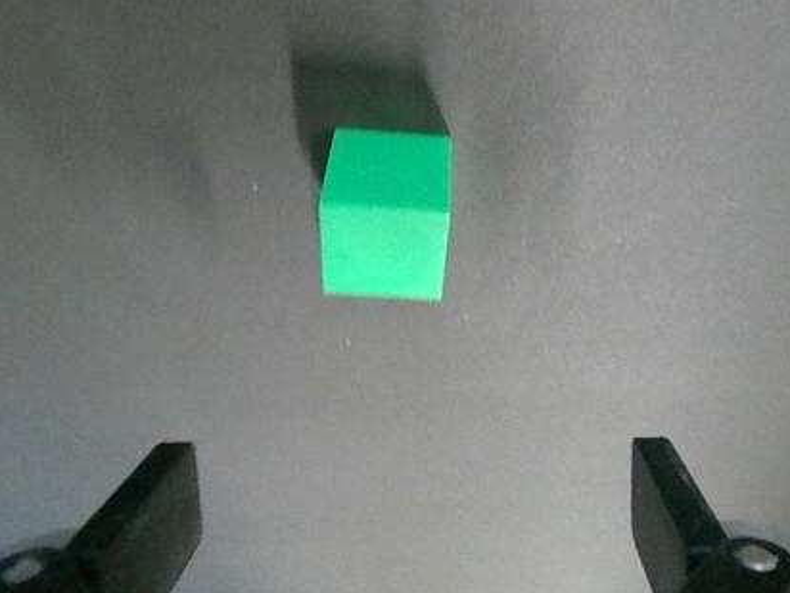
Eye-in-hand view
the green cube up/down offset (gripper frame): up 59 millimeters
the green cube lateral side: left
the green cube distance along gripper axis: 37 millimeters
